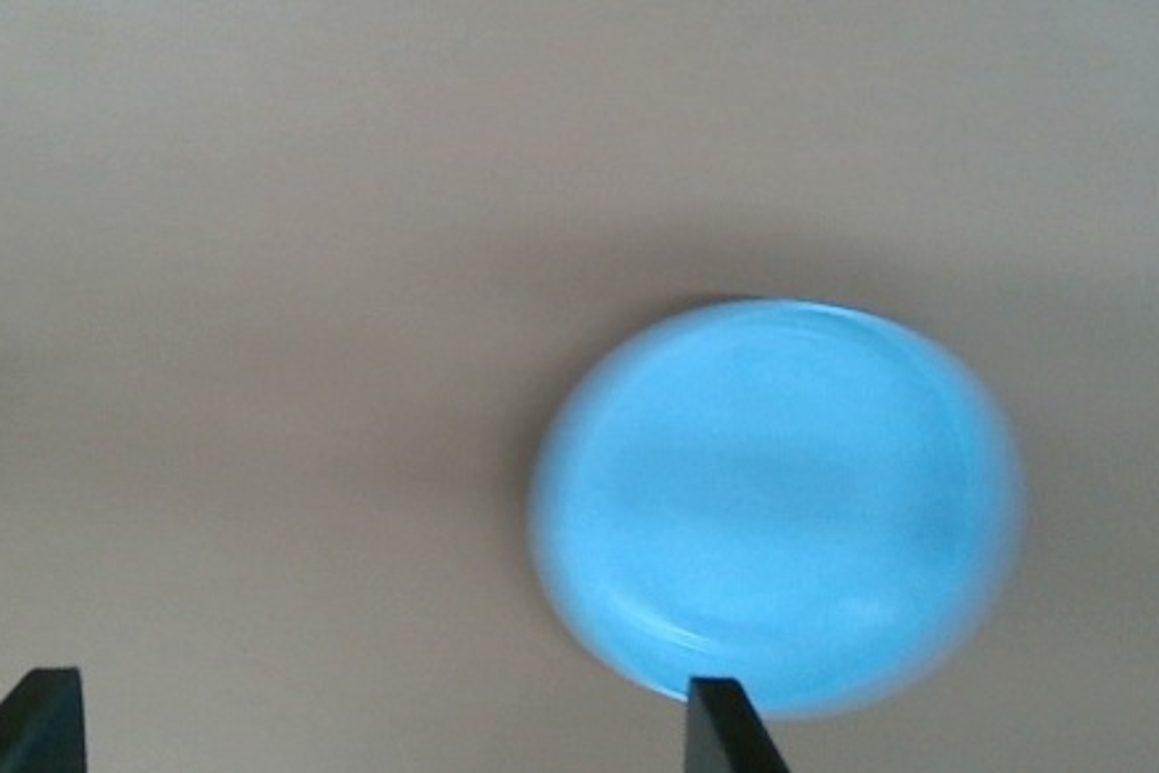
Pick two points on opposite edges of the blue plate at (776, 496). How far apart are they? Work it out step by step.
Physical size ≈ 23.3 cm
Edges: (541, 463), (1015, 547)
Size in pixels = √((1015 − 541)² + (547 − 463)²) = 481 px
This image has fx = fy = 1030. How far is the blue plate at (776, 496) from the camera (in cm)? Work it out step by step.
Distance from the camera = focal length × physical size / size in pixels = 1030 × 23.3 / 481 = 49.9 cm
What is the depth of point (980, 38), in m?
0.426
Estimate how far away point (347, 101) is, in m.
0.440
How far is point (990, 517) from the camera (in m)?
0.452
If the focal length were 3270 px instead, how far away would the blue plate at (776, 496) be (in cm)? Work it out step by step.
Distance from the camera = focal length × physical size / size in pixels = 3270 × 23.3 / 481 = 158.4 cm
